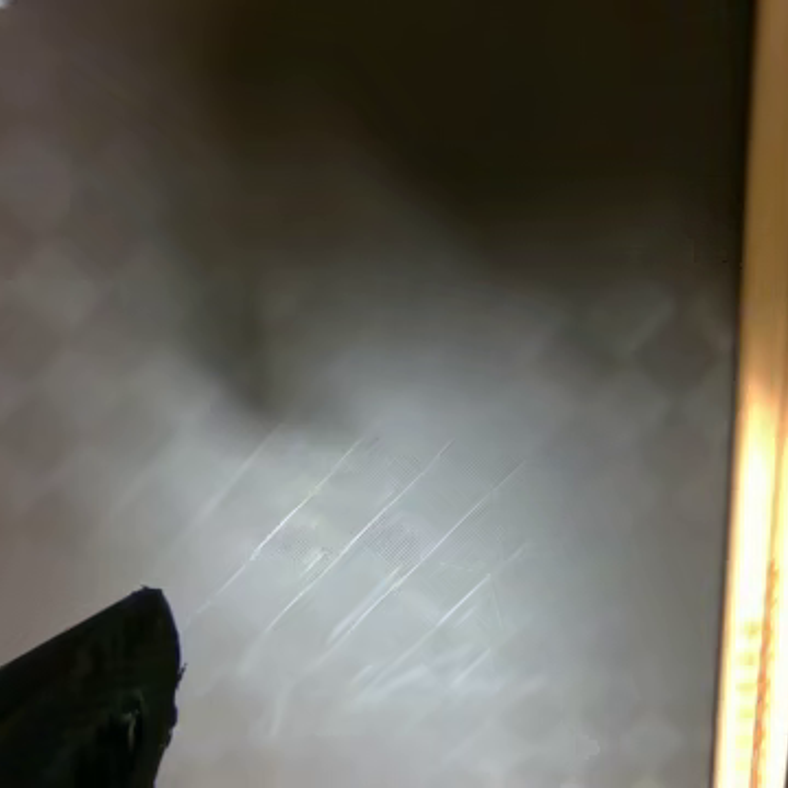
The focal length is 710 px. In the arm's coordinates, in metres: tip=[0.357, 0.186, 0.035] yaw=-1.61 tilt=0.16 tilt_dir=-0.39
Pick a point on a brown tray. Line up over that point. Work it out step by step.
Brown tray: at (338, 438)
Where the gripper would land: (472, 505)
Gap right in the image ≈ -0.026 m
Gap up in the image ≈ 0.015 m
Image right, in the arm's axes = (cos(yaw), sin(yaw)) = (cos(-1.61), sin(-1.61)) = (-0.039, -0.999)
Image up, in the arm's axes = (-sin(yaw), cos(yaw)) = (0.999, -0.039)
Move = gap right * image right + gap up * image up = -0.026 * (-0.039, -0.999) + 0.015 * (0.999, -0.039) = (0.016, 0.025) m
Goal = tip + move = (0.357, 0.186) + (0.016, 0.025) = (0.373, 0.211) m
Distance to move = sqrt(0.016^2 + 0.025^2) = 0.030 m
Lined up before the move (within 0.02 m)? 0.030 >= 0.02, so no
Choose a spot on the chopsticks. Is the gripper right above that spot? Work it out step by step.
Chopsticks: at (780, 329)
Where the gripper would land: (472, 505)
Gap right in the image ≈ 0.056 m
Gap up in the image ≈ 0.035 m
Image right, in the arm's axes = (cos(yaw), sin(yaw)) = (cos(-1.61), sin(-1.61)) = (-0.039, -0.999)
Image up, in the arm's axes = (-sin(yaw), cos(yaw)) = (0.999, -0.039)
Move = gap right * image right + gap up * image up = 0.056 * (-0.039, -0.999) + 0.035 * (0.999, -0.039) = (0.033, -0.057) m
Goal = tip + move = (0.357, 0.186) + (0.033, -0.057) = (0.390, 0.129) m
Distance to move = sqrt(0.033^2 + (-0.057)^2) = 0.066 m
Lined up (within 0.02 m)? 0.066 >= 0.02, so no
